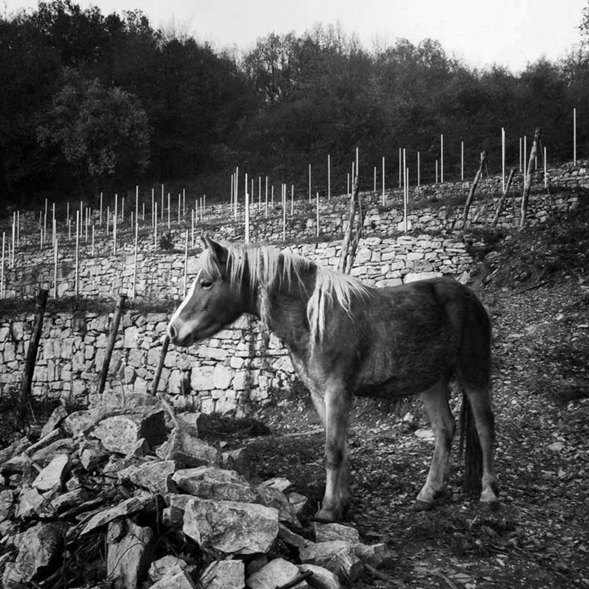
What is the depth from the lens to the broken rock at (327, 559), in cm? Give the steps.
Edge pixels: (299, 549), (359, 576)
Real size across the line of sight ≈ 37.4 cm
Size in pixels = √((359 - 299)² + (576 - 549)²) = 66 px
Focal length ≈ 600 px
Distance from the camera = focal length × real size / size in pixels = 600 × 37.4 / 66 = 340.0 cm
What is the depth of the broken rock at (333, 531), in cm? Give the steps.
Edge pixels: (312, 531), (358, 532)
Real size across the line of sight ≈ 29.8 cm
Size in pixels = √((358 - 312)² + (532 - 531)²) = 46 px
Distance from the camera = focal length × real size / size in pixels = 600 × 29.8 / 46 = 388.7 cm
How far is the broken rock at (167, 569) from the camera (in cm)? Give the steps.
Edge pixels: (149, 578), (185, 561)
Real size across the line of sight ≈ 22.1 cm
Size in pixels = √((185 - 149)² + (578 - 561)²) = 40 px
Distance from the camera = focal length × real size / size in pixels = 600 × 22.1 / 40 = 331.5 cm
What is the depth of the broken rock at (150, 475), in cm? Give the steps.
Edge pixels: (117, 473), (174, 473)
Real size across the line of sight ≈ 37.2 cm
Size in pixels = 174 - 117 = 57 px
Distance from the camera = focal length × real size / size in pixels = 600 × 37.2 / 57 = 391.6 cm
